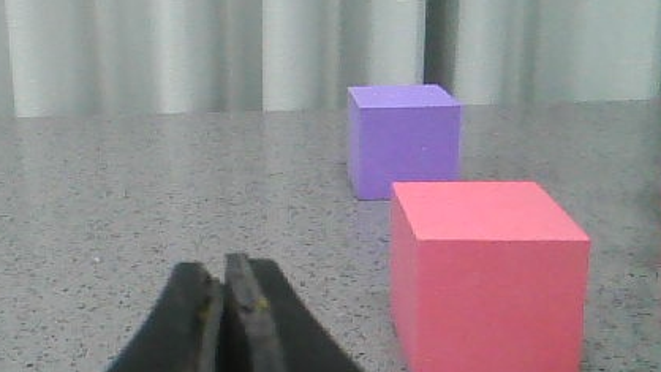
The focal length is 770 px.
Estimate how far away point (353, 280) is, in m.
0.379
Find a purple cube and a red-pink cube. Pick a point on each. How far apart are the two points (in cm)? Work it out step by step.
Purple cube: at (404, 127), depth ≈ 47.2 cm
Red-pink cube: at (489, 258), depth ≈ 27.7 cm
Gap in the image plane ≈ 5.1 cm
Depth gap = 47.2 − 27.7 = 19.5 cm
Total distance = √(gap in the image plane² + depth gap²) = √(5.1² + 19.5²) = 20.2 cm
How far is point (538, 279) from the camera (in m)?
0.277
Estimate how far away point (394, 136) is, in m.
0.473
